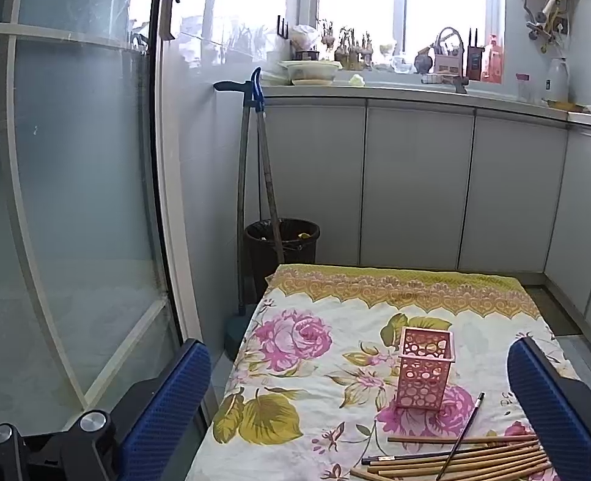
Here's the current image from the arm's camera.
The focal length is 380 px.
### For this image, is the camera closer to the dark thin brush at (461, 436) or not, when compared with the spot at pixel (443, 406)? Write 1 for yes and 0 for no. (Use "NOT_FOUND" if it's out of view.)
1

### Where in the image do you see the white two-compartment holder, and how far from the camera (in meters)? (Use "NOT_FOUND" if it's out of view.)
NOT_FOUND

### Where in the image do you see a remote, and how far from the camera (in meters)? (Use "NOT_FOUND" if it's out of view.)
NOT_FOUND

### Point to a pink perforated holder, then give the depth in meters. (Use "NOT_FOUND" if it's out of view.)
(424, 369), 0.471 meters

